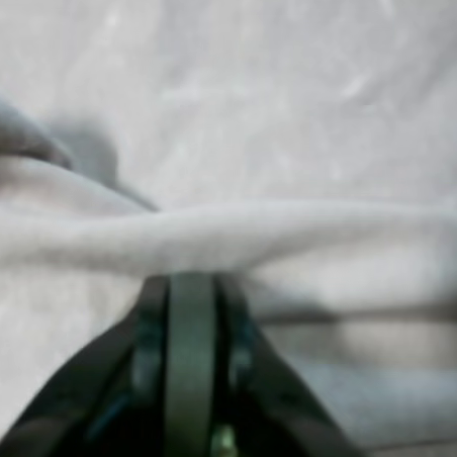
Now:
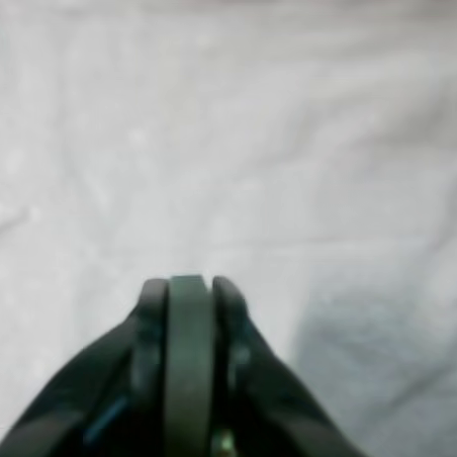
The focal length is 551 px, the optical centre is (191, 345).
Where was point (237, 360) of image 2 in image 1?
on the gripper
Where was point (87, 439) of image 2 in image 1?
on the gripper
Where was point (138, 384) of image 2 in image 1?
on the gripper
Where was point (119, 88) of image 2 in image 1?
out of view
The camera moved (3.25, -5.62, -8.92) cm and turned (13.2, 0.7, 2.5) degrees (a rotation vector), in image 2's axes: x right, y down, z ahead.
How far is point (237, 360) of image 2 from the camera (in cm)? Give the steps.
Match in image 1: it moves with the camera, so can't triangulate
Depth by eye ≈ 9.5 cm
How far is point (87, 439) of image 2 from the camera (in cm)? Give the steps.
Match in image 1: it moves with the camera, so can't triangulate
Depth by eye ≈ 8.2 cm
